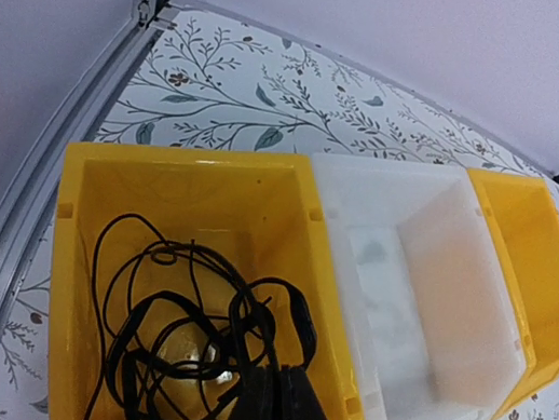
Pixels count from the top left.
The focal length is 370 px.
1. Which is further into the scene, point column 188, row 76 or point column 64, row 193? Reply in plain English.
In terms of distance to the camera, between point column 188, row 76 and point column 64, row 193 the larger belongs to point column 188, row 76.
2. Which is further into the scene, point column 405, row 241 or point column 418, row 4? Reply in plain English.
In terms of distance to the camera, between point column 405, row 241 and point column 418, row 4 the larger belongs to point column 418, row 4.
3. Which is further into the scene, point column 489, row 147 or point column 489, row 342? Reply in plain English.
In terms of distance to the camera, between point column 489, row 147 and point column 489, row 342 the larger belongs to point column 489, row 147.
